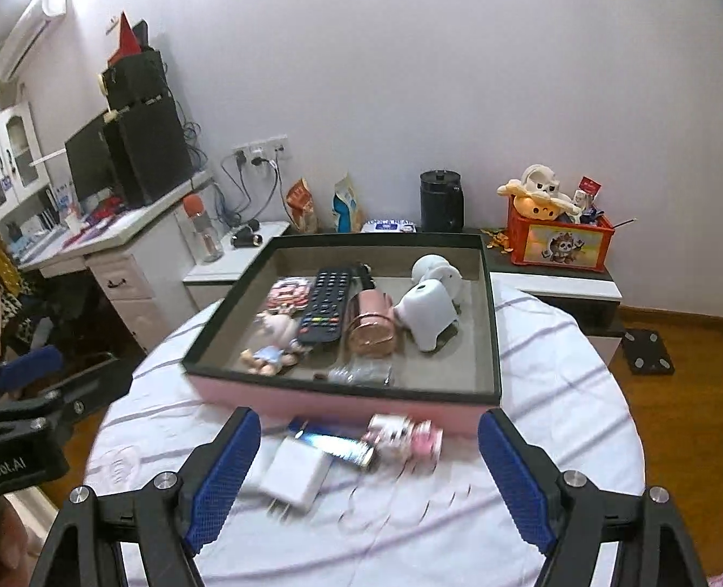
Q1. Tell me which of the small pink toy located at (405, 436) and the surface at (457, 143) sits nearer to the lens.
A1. The small pink toy located at (405, 436).

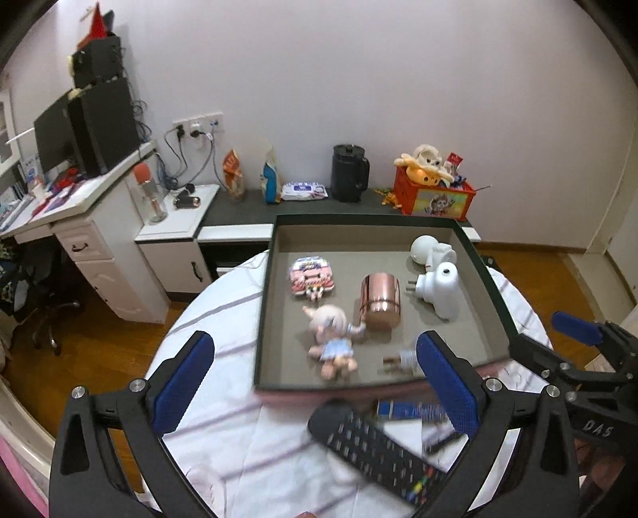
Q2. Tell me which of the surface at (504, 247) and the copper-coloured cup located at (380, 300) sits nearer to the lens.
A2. The copper-coloured cup located at (380, 300).

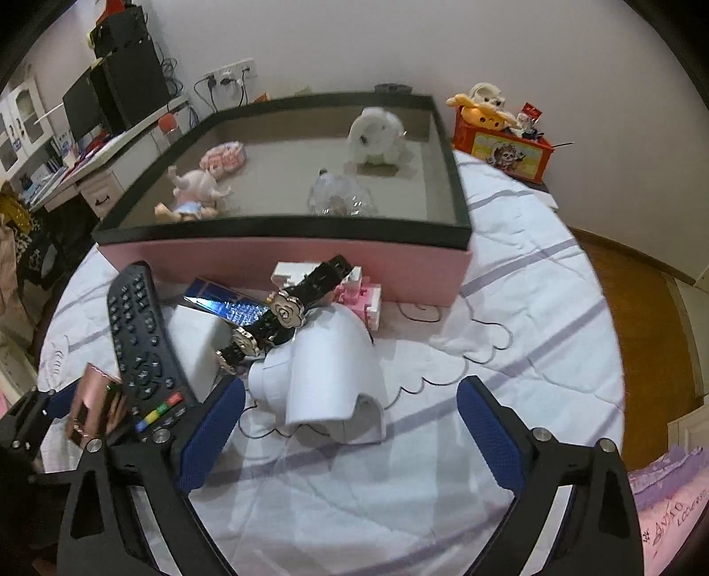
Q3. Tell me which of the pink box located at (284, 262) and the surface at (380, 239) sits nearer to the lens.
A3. The surface at (380, 239).

